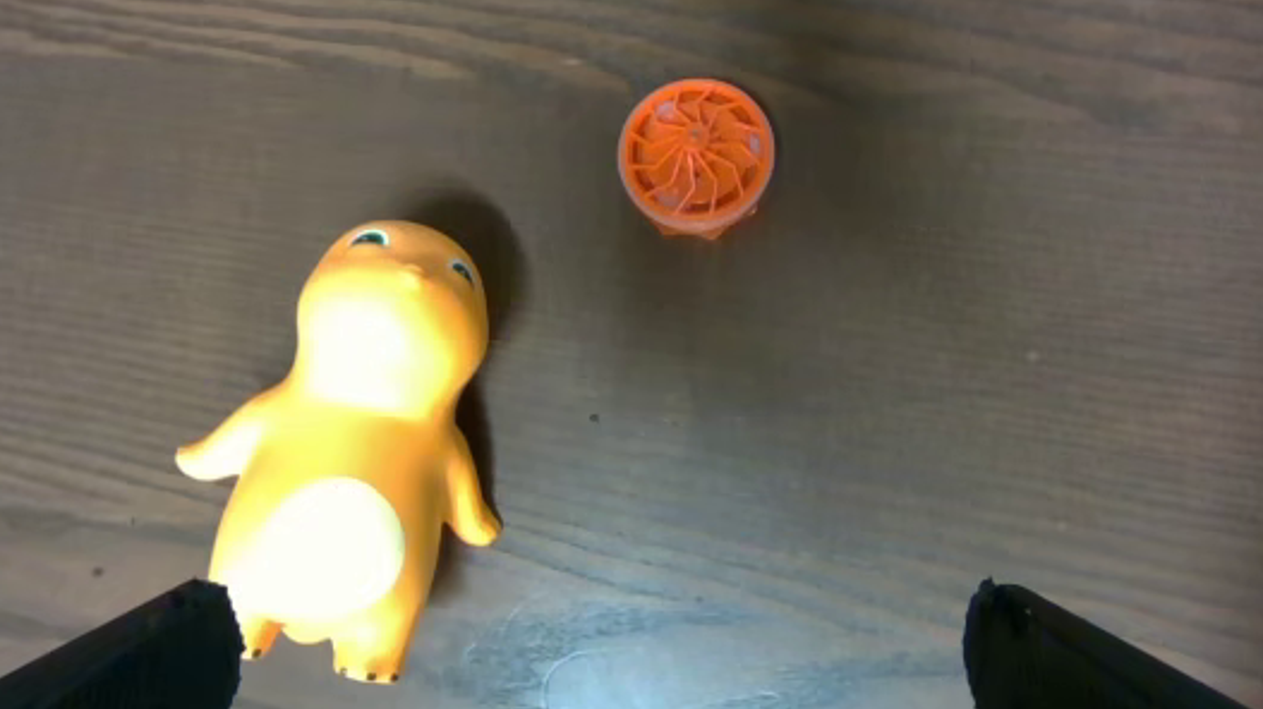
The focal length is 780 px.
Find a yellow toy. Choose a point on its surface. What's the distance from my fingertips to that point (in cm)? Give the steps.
Where the fingertips would meet: at (585, 626), depth ≈ 9.5 cm
Yellow toy: at (343, 449), depth ≈ 22.7 cm
Ahead = object depth - fingertip depth = 22.7 - 9.5 = 13.2 cm
Right of the fingertips ≈ -7.2 cm
Down from the fingertips ≈ -0.5 cm
Distance = √(ahead² + right² + down²) = √(13.2² + (-7.2)² + (-0.5)²) = 15.0 cm
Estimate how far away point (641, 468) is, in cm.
27.1
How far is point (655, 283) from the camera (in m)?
0.278
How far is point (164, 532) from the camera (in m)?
0.295
